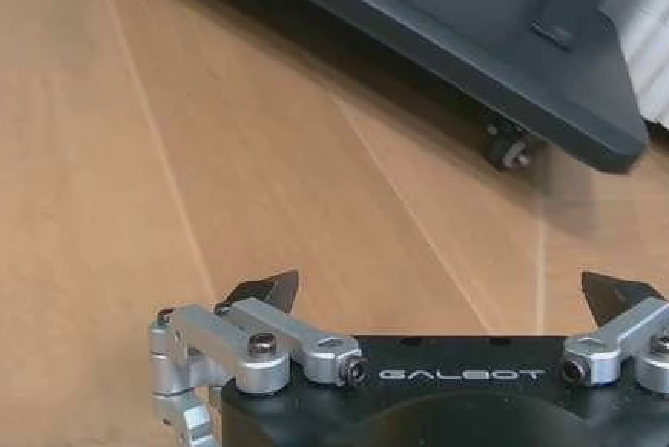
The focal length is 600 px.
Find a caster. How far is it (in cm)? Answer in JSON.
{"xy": [508, 149], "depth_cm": 45.4}
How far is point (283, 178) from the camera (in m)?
0.340
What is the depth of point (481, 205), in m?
0.420
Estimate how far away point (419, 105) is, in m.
0.500
